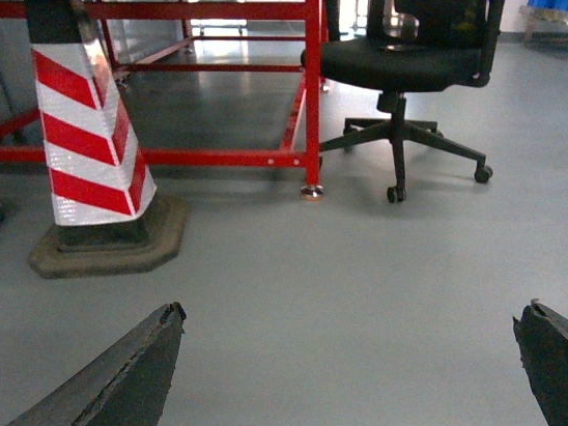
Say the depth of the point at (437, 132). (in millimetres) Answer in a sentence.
The estimated depth of the point at (437, 132) from the camera is 1744 mm.
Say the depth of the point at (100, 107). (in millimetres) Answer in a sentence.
The estimated depth of the point at (100, 107) from the camera is 956 mm.
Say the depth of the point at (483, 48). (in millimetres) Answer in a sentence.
The estimated depth of the point at (483, 48) from the camera is 1175 mm.
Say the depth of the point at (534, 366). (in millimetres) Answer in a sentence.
The estimated depth of the point at (534, 366) from the camera is 88 mm.
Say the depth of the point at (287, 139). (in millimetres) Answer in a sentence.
The estimated depth of the point at (287, 139) from the camera is 1440 mm.
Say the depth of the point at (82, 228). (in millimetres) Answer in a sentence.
The estimated depth of the point at (82, 228) from the camera is 1062 mm.
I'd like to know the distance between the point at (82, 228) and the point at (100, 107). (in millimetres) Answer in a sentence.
As the crow flies, the point at (82, 228) to the point at (100, 107) is 310 mm.
